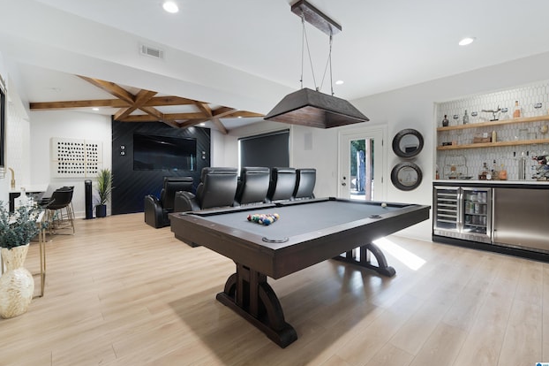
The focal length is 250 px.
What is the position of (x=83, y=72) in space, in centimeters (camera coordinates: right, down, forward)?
(-236, -137, 315)

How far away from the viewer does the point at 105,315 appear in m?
2.12

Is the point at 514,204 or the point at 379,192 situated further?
the point at 379,192

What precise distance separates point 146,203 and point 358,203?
4.68 m

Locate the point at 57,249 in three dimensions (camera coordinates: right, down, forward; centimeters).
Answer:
(-331, 102, 389)

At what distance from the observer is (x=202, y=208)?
407cm

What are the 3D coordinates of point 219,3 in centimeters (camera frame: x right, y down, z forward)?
(-54, -175, 249)

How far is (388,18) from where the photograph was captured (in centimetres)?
271

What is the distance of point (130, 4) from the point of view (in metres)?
2.50

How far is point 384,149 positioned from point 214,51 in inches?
141

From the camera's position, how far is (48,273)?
296cm

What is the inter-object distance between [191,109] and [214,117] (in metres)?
0.64

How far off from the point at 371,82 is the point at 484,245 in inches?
126

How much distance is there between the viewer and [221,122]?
8460 mm

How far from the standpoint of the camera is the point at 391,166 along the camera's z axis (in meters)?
4.94

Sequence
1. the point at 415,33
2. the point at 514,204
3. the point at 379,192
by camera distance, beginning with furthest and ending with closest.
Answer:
1. the point at 379,192
2. the point at 514,204
3. the point at 415,33

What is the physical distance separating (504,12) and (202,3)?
3095 millimetres

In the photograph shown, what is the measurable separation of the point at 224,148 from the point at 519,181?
27.8ft

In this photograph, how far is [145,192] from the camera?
25.7 ft

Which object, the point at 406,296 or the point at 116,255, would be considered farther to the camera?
the point at 116,255

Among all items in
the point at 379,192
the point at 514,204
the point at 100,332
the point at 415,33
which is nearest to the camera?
the point at 100,332

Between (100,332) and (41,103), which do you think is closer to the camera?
(100,332)

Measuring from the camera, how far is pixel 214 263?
132 inches
